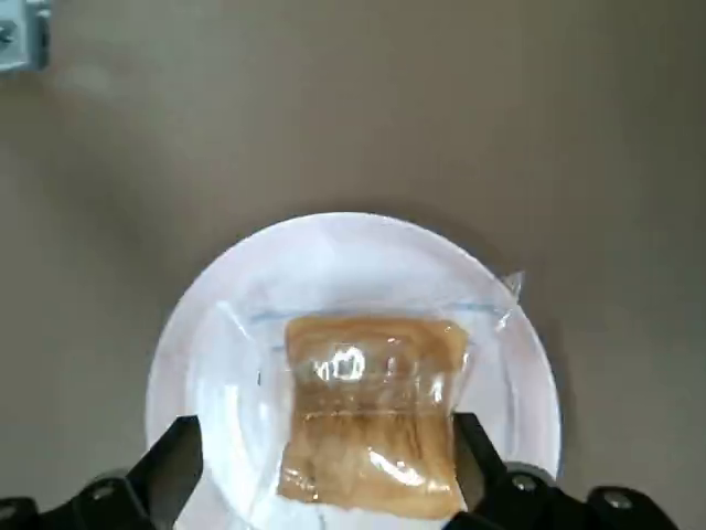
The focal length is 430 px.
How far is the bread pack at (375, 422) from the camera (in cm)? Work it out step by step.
True span ≈ 7.7 cm
Opposite edges: (371, 510), (380, 317)
Span in the image = √((380 - 371)² + (510 - 317)²) = 193 px
Distance = focal length × true span / span in the image = 430 × 7.7 / 193 = 17.2 cm
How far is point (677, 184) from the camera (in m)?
0.19
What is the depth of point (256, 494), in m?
0.21
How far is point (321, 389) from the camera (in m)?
0.18
